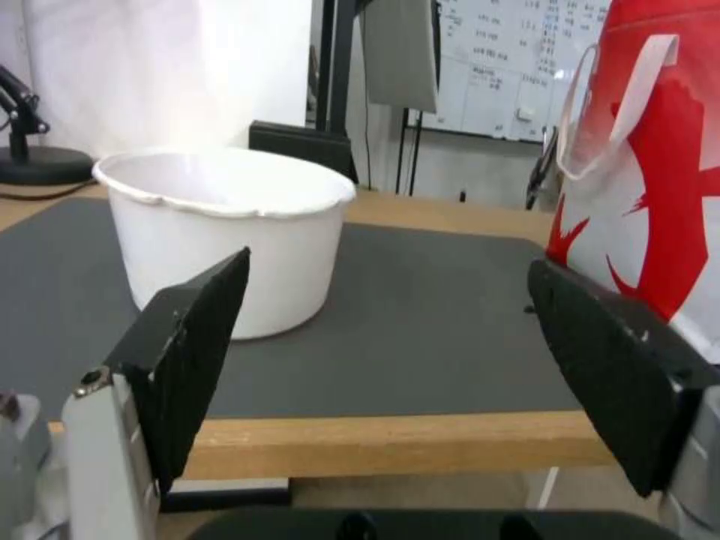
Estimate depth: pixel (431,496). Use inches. 47.7 inches
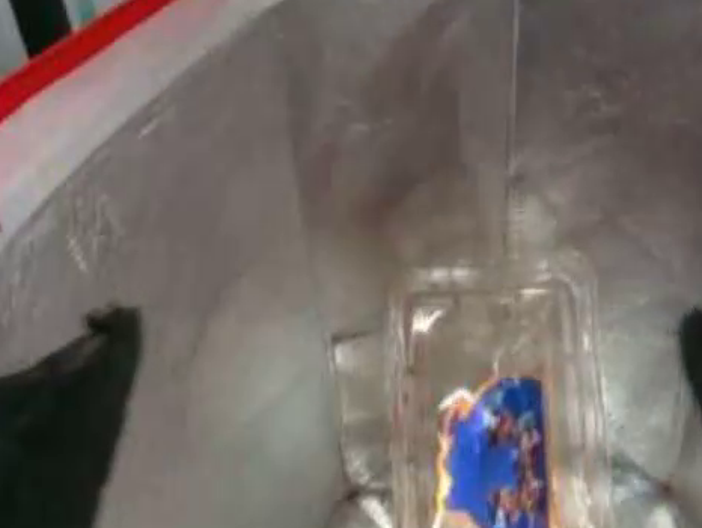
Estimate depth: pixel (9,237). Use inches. 7.9 inches
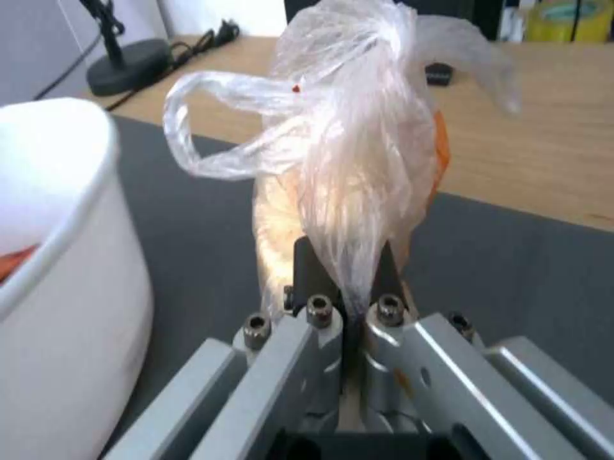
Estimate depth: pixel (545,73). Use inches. 12.6 inches
